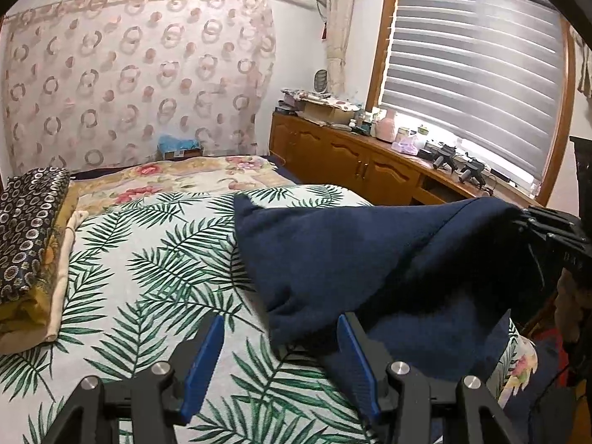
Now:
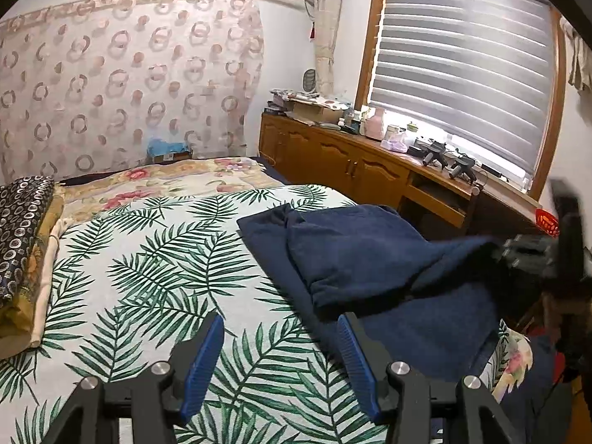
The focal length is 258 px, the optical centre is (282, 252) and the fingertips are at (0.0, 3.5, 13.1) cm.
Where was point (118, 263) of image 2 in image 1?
[138, 257]
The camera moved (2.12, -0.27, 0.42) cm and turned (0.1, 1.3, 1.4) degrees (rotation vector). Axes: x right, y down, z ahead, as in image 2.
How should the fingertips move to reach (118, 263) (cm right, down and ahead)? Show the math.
Same point in image 1: (138, 257)
Lens distortion: too large to triangulate
Depth ≈ 27.0 cm
Right of the camera ≈ -20.2 cm
Down from the camera ≈ 1.4 cm
From the fingertips = (right, down, depth) − fingertips = (-20.2, 1.4, 27.0) − (0.0, 3.5, 13.1) = (-20.2, -2.1, 13.9) cm
Would closing now pinch that exact spot? no
